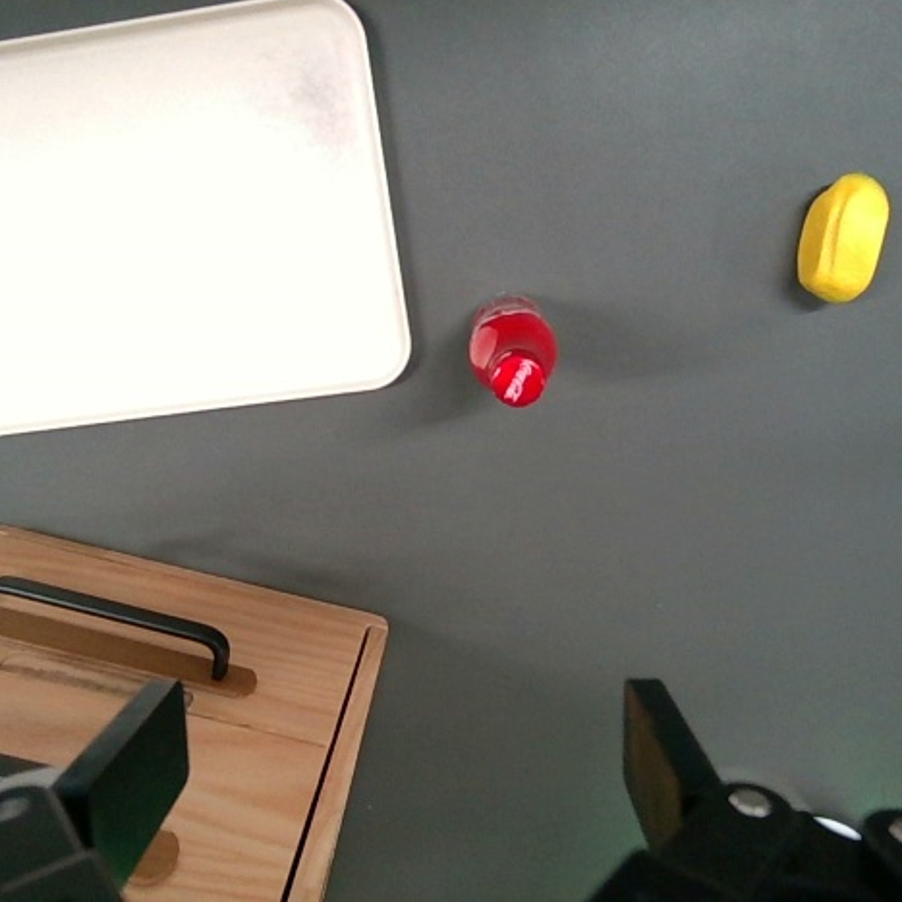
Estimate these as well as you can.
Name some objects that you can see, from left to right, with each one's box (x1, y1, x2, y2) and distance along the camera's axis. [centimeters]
red bottle: [469, 294, 558, 408]; 38.0 cm
yellow plastic object: [798, 174, 890, 303]; 47.4 cm

